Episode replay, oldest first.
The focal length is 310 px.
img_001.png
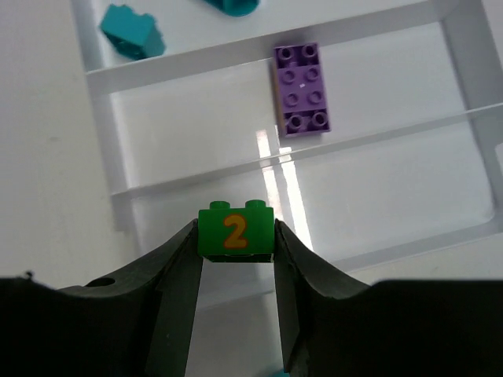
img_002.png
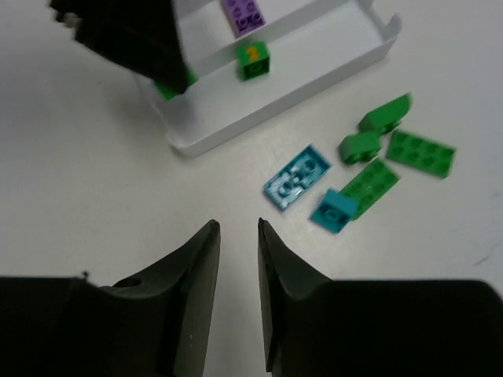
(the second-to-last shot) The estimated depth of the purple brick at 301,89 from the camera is 20.7 centimeters.
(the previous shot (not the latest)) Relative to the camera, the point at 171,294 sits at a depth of 9.0 centimeters.
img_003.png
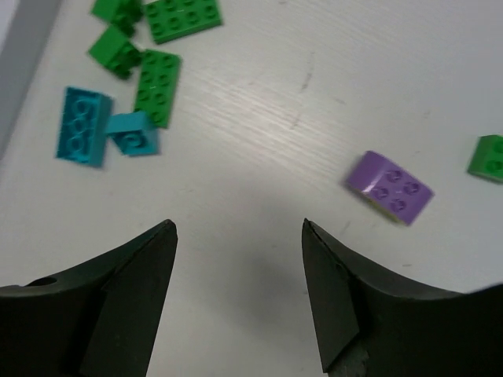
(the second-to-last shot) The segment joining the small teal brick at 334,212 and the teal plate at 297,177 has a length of 5.1 centimeters.
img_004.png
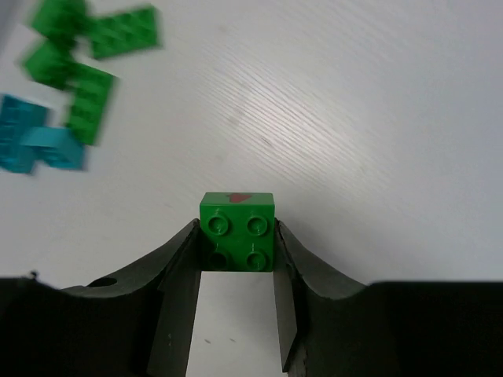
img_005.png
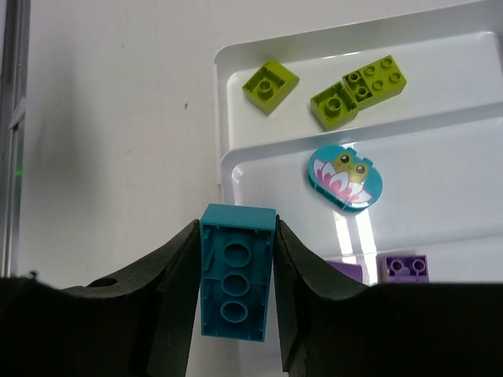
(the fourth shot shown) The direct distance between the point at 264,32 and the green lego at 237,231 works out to 18.4 centimeters.
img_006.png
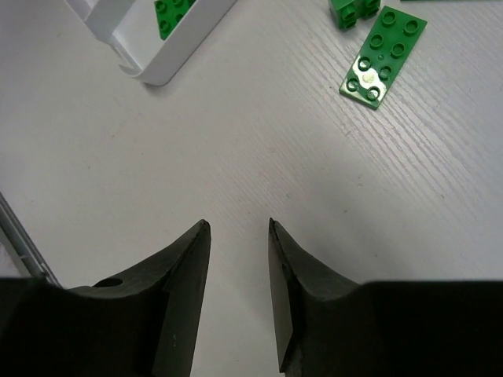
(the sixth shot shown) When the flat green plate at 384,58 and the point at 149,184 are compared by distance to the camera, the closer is the flat green plate at 384,58.
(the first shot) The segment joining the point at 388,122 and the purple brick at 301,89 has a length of 7.3 centimeters.
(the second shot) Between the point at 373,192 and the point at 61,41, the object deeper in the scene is the point at 61,41.
